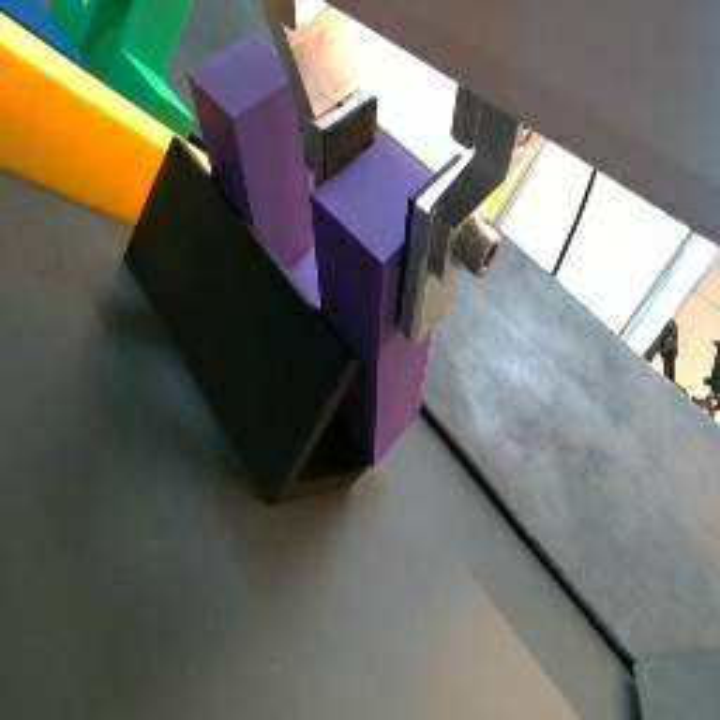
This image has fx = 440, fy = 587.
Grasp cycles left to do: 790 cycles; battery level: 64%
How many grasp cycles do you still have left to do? I have 790 grasp cycles left to do.
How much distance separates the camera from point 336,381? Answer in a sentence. It's 5.6 in away.
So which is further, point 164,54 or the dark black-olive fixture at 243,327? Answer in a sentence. Point 164,54 is deeper.
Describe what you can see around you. A purple piece with two upright posts sits by a slanted black panel on a dark grey surface, and metal gripper fingers are around one of the posts. Yellow, green and blue objects are at the upper left. Beyond the edge of the surface, a bright floor and some other items are visible.
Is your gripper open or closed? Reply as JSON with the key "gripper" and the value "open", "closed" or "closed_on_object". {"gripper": "closed_on_object"}
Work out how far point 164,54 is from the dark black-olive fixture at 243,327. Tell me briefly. Roughly 9.2 in in a straight line.
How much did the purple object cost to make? I can't tell what the purple object cost from a photo.
